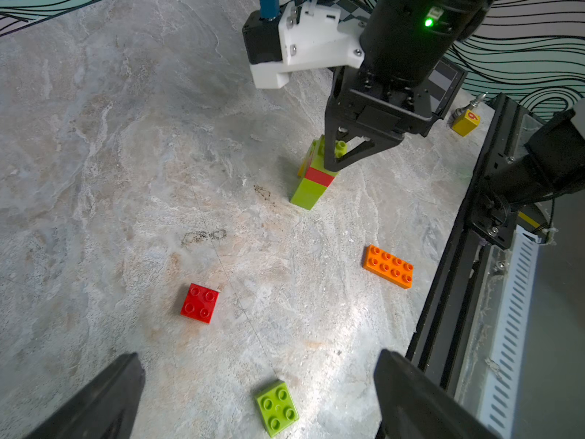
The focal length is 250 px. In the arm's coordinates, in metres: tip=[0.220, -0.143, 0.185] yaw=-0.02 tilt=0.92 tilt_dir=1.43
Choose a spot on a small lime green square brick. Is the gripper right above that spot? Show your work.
Small lime green square brick: pixel (279, 415)
Going straight down, the gripper lands at: (230, 353)
Gap right in the image ≈ 0.050 m
Gap up in the image ≈ -0.051 m
Image right, in the arm's axes = (cos(yaw), sin(yaw)) = (cos(-0.02), sin(-0.02)) = (1.000, -0.020)
Image up, in the arm's axes = (-sin(yaw), cos(yaw)) = (0.020, 1.000)
Move = gap right · image right + gap up · image up = 0.050 · (1.000, -0.020) + (-0.051) · (0.020, 1.000) = (0.049, -0.052) m
Goal = tip + move = (0.220, -0.143) + (0.049, -0.052) = (0.269, -0.195) m
Length of the move = √(0.049² + (-0.052)²) = 0.071 m
Lined up (within 0.02 m)? 0.071 ≥ 0.02, so no
